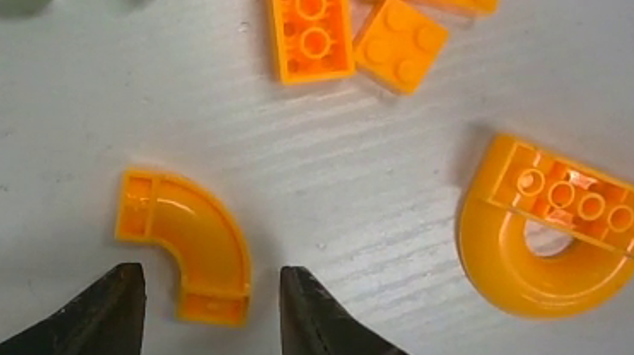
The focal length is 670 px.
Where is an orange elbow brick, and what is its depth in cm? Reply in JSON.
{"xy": [183, 234], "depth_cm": 15.1}
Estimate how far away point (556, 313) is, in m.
0.163
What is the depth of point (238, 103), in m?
0.151
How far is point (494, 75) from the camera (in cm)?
15.5
